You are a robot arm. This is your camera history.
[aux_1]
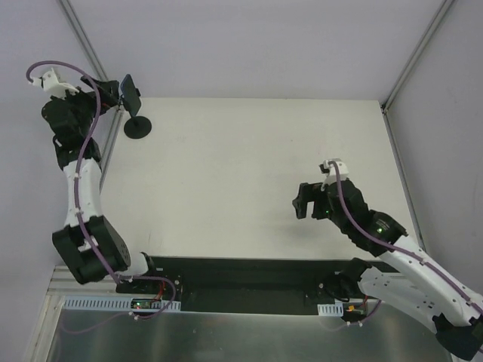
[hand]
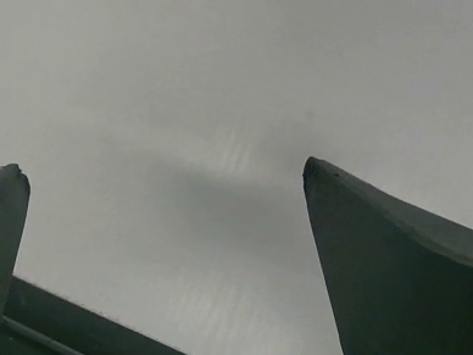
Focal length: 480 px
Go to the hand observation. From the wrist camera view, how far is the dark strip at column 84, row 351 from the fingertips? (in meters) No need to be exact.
It's 0.22 metres.

